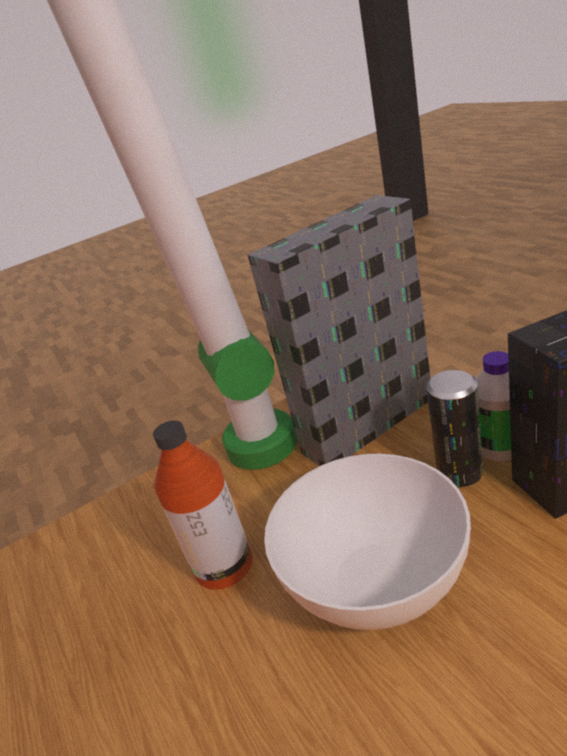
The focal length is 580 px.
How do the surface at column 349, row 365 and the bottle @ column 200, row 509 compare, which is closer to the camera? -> the bottle @ column 200, row 509
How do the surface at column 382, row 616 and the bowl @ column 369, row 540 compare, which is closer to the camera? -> the surface at column 382, row 616
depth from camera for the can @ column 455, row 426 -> 62.5cm
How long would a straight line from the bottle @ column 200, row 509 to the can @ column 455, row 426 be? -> 28.2cm
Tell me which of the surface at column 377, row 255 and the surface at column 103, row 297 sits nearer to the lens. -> the surface at column 377, row 255
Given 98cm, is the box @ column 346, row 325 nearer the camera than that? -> yes
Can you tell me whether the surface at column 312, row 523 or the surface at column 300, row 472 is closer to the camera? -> the surface at column 312, row 523
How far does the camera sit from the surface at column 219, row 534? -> 59.7cm
